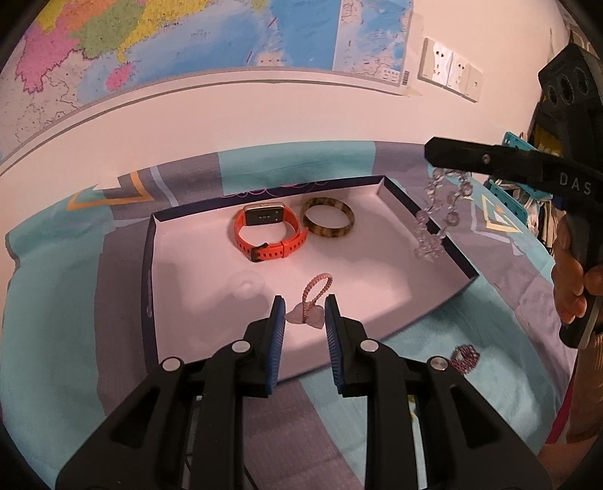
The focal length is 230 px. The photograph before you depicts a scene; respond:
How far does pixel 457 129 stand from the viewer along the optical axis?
42.8cm

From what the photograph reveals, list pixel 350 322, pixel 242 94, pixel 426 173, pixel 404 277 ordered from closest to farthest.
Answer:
1. pixel 350 322
2. pixel 404 277
3. pixel 242 94
4. pixel 426 173

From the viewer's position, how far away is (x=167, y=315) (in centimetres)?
16.1

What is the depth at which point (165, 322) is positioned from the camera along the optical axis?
154mm

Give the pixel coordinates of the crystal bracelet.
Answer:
(433,222)

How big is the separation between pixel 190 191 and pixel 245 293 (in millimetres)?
175

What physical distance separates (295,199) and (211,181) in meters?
0.118

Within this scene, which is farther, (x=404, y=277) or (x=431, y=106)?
(x=431, y=106)

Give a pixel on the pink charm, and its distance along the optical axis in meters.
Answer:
[307, 314], 0.124 meters

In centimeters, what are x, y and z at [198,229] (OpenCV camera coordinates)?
(-11.3, -1.5, 23.2)

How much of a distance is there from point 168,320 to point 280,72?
0.302 metres

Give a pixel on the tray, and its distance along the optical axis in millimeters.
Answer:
(150,264), 173 millimeters

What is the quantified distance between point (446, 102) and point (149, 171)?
55.9 centimetres

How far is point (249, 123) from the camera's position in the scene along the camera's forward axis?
272 mm

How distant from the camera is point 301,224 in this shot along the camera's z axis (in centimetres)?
23.2

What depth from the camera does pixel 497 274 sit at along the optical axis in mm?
233

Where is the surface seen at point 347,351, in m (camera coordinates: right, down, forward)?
(0.016, 0.040, 0.078)

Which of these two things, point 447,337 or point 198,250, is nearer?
point 447,337

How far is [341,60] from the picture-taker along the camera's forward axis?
248 mm

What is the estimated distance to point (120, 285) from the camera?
17.1 centimetres
